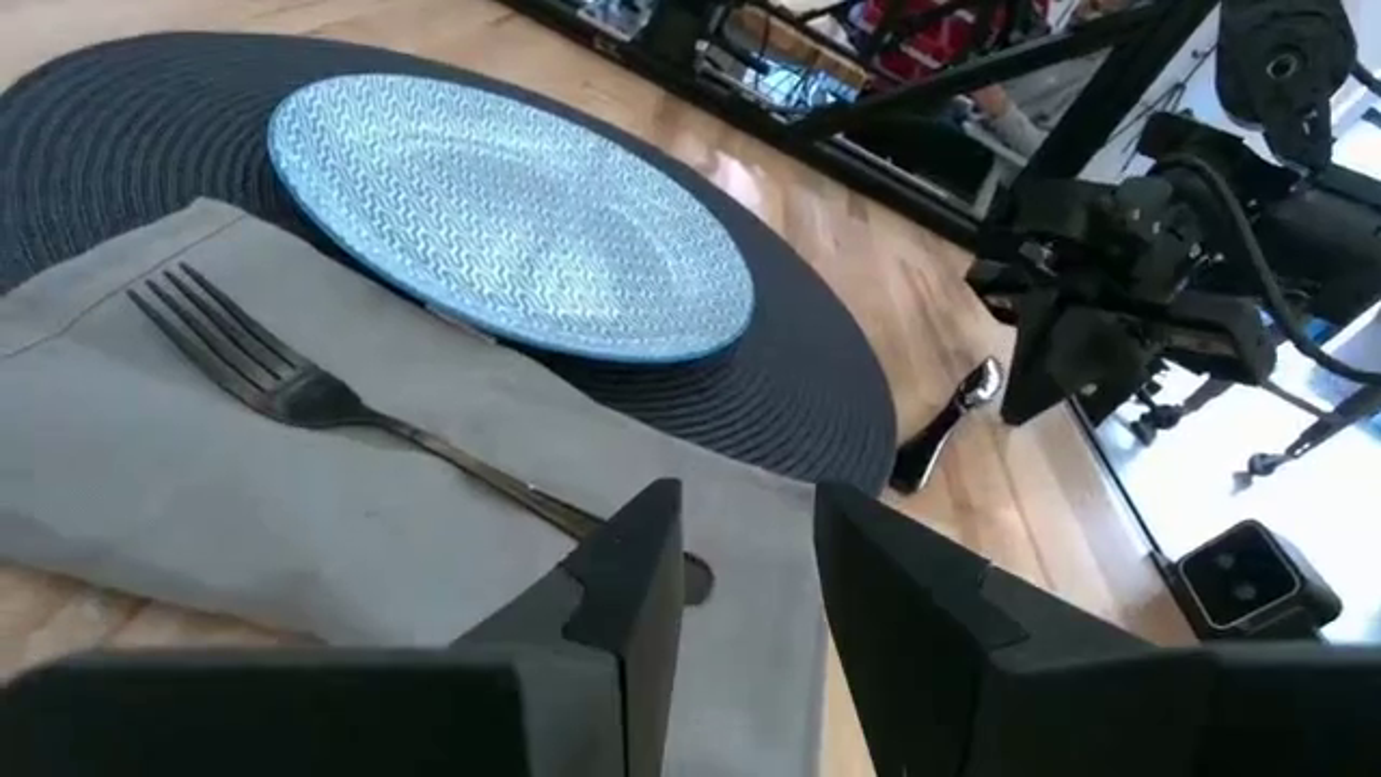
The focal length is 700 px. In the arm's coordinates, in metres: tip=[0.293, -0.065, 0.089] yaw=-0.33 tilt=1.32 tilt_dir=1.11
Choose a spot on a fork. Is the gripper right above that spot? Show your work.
Fork: pixel (283, 387)
Going straight down, the gripper lands at: (566, 764)
Gap right in the image ≈ -0.098 m
Gap up in the image ≈ 0.082 m
Image right, in the arm's axes = (cos(yaw), sin(yaw)) = (cos(-0.33), sin(-0.33)) = (0.946, -0.324)
Image up, in the arm's axes = (-sin(yaw), cos(yaw)) = (0.324, 0.946)
Move = gap right · image right + gap up · image up = -0.098 · (0.946, -0.324) + 0.082 · (0.324, 0.946) = (-0.066, 0.109) m
Goal = tip + move = (0.293, -0.065) + (-0.066, 0.109) = (0.227, 0.044) m
Length of the move = √((-0.066)² + 0.109²) = 0.127 m
Lined up (within 0.02 m)? 0.127 ≥ 0.02, so no
